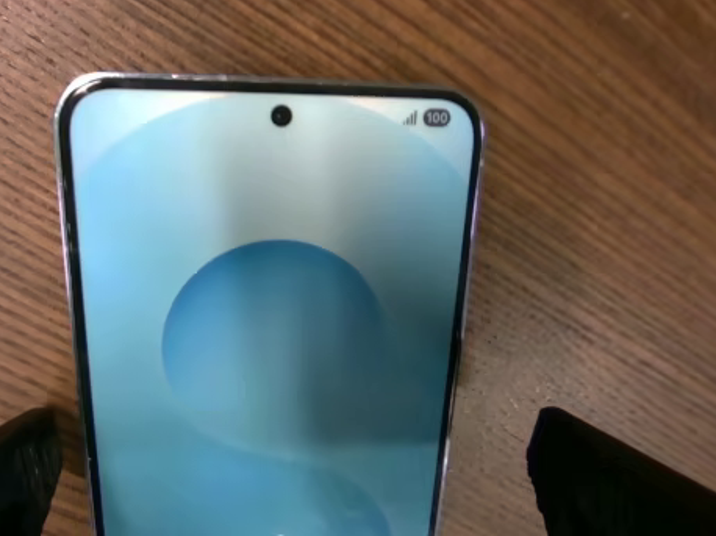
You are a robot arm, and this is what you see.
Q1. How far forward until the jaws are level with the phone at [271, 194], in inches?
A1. 0.5

